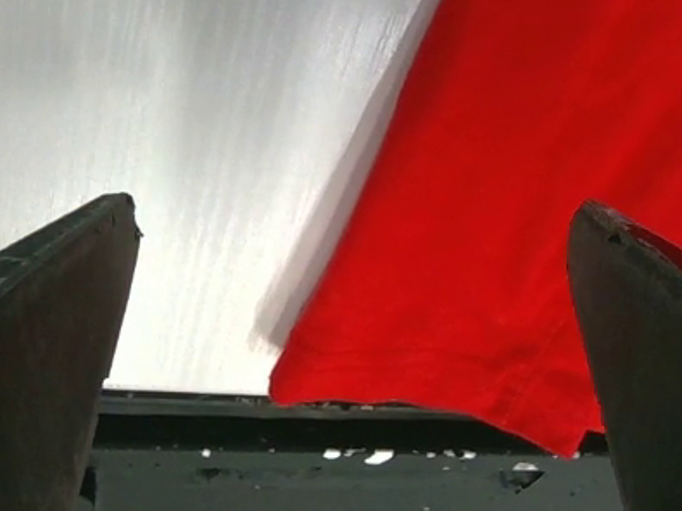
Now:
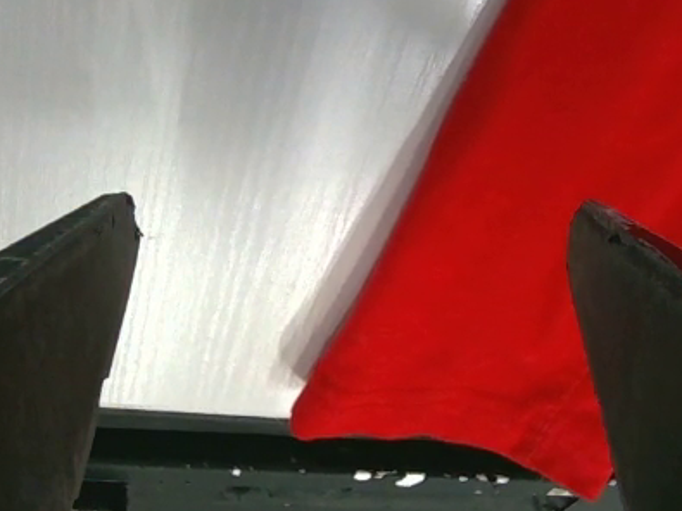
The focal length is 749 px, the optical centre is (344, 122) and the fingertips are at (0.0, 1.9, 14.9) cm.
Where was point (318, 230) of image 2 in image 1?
[287, 195]
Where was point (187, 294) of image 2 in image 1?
[156, 265]
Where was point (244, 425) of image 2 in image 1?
[212, 407]
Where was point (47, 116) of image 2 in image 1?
[18, 83]
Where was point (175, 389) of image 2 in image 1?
[145, 364]
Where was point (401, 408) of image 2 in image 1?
[376, 371]
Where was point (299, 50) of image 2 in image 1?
[266, 15]
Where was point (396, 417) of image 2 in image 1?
[371, 380]
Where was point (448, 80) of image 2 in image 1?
[408, 39]
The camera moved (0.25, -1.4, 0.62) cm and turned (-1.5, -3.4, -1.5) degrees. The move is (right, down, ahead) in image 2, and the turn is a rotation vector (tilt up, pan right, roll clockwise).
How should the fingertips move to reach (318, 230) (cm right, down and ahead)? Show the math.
Match in image 1: (287, 195)
Lens distortion: small
With the camera's turn undone = (287, 195) rotated by (1.5, 3.4, 1.5) degrees = (330, 174)
Disparity in y = 174 - 230 = -56 px
Pixels from centre = 174 - 122 = 52 px
Depth = (focal length * move down - pixels from centre * move ahead) / disparity = (749 * (-1.4) - 52 * 0.62) / (-56) = (-1048.6 - 32.24) / (-56) = -1080.84 / (-56) = 19.3 cm
Right of the camera = (x - centre x) * depth / focal length = (318 - 344) * 19.3 / 749 = -0.7 cm
Down from the camera = (y - centre y) * depth / focal length = (230 - 122) * 19.3 / 749 = 2.8 cm
Offset = (right, down, depth) - fingertips = (-0.7, 2.8, 19.3) - (0.0, 1.9, 14.9) = (-0.7, 0.9, 4.4) cm
If I closed now, would that point be between the fingertips? no
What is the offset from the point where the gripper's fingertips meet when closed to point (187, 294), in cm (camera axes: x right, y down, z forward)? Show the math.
Match in image 1: (156, 265)
Lens distortion: small
With the camera's turn undone = (156, 265) rotated by (1.5, 3.4, 1.5) degrees = (200, 239)
Disparity in y = 239 - 294 = -55 px
Pixels from centre = 239 - 122 = 117 px
Depth = (focal length * move down - pixels from centre * move ahead) / disparity = (749 * (-1.4) - 117 * 0.62) / (-55) = (-1048.6 - 72.54) / (-55) = -1121.14 / (-55) = 20.4 cm
Right of the camera = (x - centre x) * depth / focal length = (187 - 344) * 20.4 / 749 = -4.3 cm
Down from the camera = (y - centre y) * depth / focal length = (294 - 122) * 20.4 / 749 = 4.7 cm
Offset = (right, down, depth) - fingertips = (-4.3, 4.7, 20.4) - (0.0, 1.9, 14.9) = (-4.3, 2.8, 5.5) cm
If I closed now, would that point be between the fingertips? no
